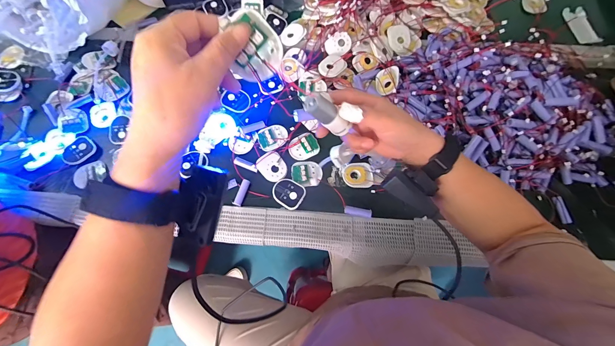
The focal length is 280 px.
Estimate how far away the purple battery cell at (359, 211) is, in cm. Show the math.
Endpoints: (344, 209), (372, 215)
Physical size ≈ 5.2 cm
Apparent size = √((372 − 344)² + (215 − 209)²) = 29 px
Distance = focal length × physical size / apparent size = 280 × 5.2 / 29 = 50.2 cm
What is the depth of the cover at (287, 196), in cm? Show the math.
Endpoints: (273, 185), (302, 201)
Physical size ≈ 6.1 cm
Apparent size = √((302 − 273)² + (201 − 185)²) = 33 px
Distance = focal length × physical size / apparent size = 280 × 6.1 / 33 = 51.8 cm
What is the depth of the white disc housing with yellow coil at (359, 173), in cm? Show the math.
Endpoints: (341, 175), (373, 175)
Physical size ≈ 6.1 cm
Apparent size = 373 − 341 = 32 px
Distance = focal length × physical size / apparent size = 280 × 6.1 / 32 = 53.4 cm
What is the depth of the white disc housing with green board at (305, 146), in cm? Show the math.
Endpoints: (289, 154), (317, 140)
Physical size ≈ 6.1 cm
Apparent size = √((317 − 289)² + (154 − 140)²) = 31 px
Distance = focal length × physical size / apparent size = 280 × 6.1 / 31 = 55.1 cm
